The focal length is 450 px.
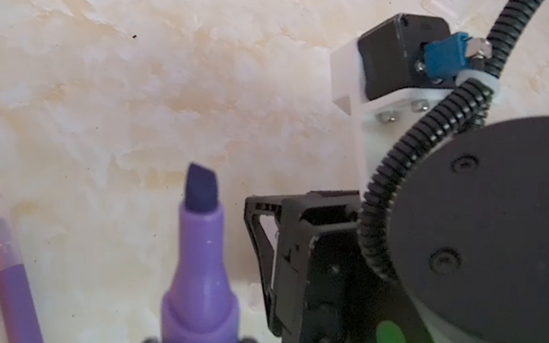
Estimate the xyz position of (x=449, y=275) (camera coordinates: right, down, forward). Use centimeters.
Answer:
(3.5, 1.9, 10.7)

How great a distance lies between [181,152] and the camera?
0.999ft

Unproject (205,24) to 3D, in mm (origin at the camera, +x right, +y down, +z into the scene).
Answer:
(-57, -112, 352)

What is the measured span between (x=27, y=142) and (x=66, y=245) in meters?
0.064

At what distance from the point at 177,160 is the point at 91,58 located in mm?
90

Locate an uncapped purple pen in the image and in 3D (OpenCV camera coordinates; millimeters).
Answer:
(200, 263), at (-13, 14, 79)

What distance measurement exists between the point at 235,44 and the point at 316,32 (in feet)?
0.289

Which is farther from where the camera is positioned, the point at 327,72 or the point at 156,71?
the point at 327,72

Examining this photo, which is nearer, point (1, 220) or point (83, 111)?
point (1, 220)

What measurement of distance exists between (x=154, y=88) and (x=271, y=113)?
94mm

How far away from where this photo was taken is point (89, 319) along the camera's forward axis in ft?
0.799

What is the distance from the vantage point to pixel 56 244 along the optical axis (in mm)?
246

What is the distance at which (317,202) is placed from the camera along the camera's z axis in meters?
0.219

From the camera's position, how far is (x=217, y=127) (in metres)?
0.325

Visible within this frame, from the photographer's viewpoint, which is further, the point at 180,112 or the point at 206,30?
the point at 206,30

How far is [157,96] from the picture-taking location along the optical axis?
0.310m

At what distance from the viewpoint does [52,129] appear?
26.5cm

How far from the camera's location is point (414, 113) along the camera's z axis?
20.6 centimetres
